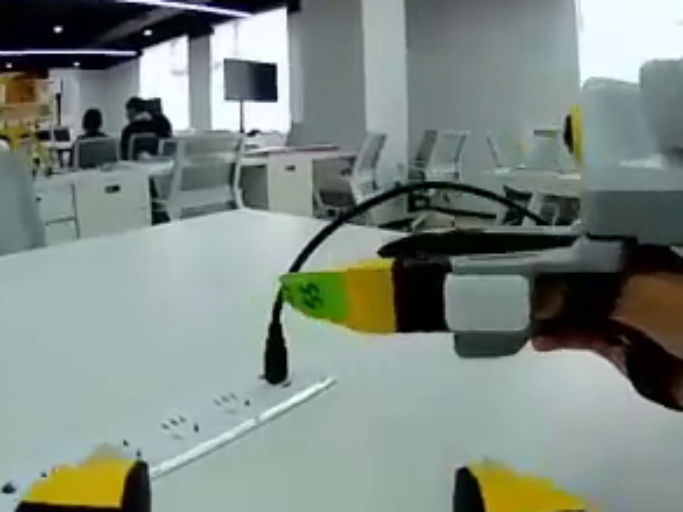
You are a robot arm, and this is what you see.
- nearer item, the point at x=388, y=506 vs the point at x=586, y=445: the point at x=388, y=506
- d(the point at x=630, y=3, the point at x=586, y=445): 4599 millimetres
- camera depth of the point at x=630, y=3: 3383 millimetres
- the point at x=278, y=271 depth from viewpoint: 620 millimetres
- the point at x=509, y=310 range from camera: 170 millimetres
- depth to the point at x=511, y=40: 4319 millimetres
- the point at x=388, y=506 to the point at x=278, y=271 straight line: 424 millimetres
